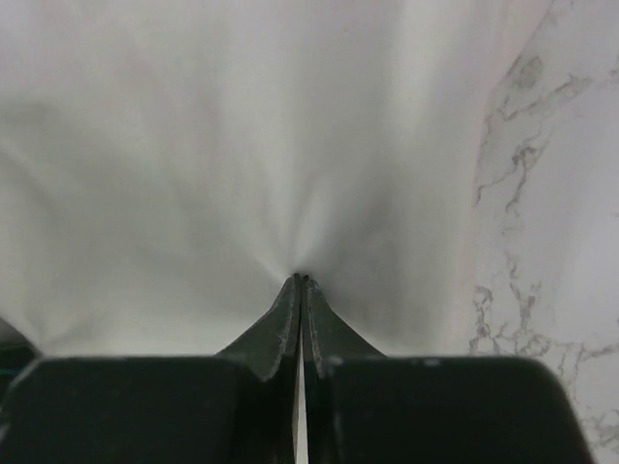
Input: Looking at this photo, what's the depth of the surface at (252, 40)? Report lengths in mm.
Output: approximately 143 mm
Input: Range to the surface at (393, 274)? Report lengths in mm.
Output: approximately 152 mm
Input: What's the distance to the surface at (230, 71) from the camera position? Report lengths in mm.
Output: approximately 145 mm
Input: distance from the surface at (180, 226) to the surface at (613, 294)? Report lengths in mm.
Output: approximately 171 mm
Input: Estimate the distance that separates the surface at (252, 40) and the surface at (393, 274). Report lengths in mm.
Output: approximately 105 mm
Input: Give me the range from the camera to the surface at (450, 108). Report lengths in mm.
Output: approximately 141 mm
